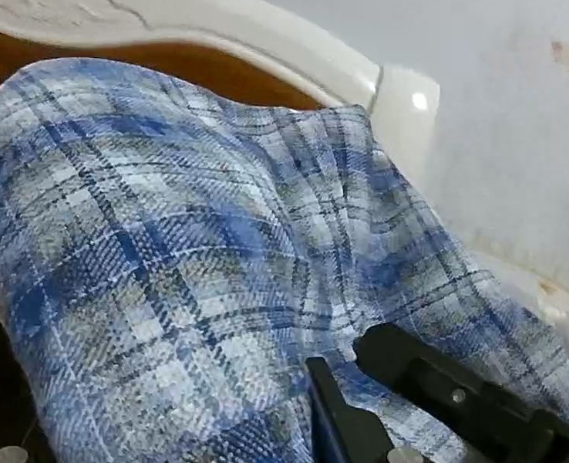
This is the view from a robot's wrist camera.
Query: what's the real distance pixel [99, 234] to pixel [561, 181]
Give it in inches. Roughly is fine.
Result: Somewhere around 34 inches.
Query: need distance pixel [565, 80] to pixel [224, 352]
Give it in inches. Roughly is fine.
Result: I get 35 inches.
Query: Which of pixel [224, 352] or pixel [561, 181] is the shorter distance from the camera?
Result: Pixel [224, 352] is closest.
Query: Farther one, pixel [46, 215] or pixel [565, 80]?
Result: The farther one is pixel [565, 80].
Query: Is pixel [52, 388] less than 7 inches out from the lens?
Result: yes
